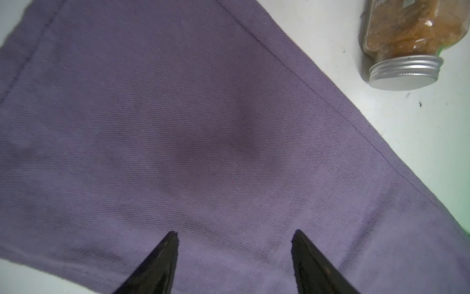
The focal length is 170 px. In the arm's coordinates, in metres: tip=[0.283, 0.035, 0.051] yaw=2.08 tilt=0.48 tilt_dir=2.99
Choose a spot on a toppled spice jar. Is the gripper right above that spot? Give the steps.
Toppled spice jar: at (412, 28)
Where the gripper would land: (219, 206)
Error right in the image ≈ 0.132 m
Error up in the image ≈ 0.126 m
Image right, in the arm's axes = (cos(yaw), sin(yaw)) = (cos(2.08), sin(2.08)) = (-0.487, 0.873)
Image up, in the arm's axes = (-sin(yaw), cos(yaw)) = (-0.873, -0.487)
Move = error right × image right + error up × image up = 0.132 × (-0.487, 0.873) + 0.126 × (-0.873, -0.487) = (-0.174, 0.054) m
New position = tip + move = (0.283, 0.035) + (-0.174, 0.054) = (0.109, 0.089) m
Length of the move = √((-0.174)² + 0.054²) = 0.182 m
Lined up (within 0.02 m)? 0.182 ≥ 0.02, so no
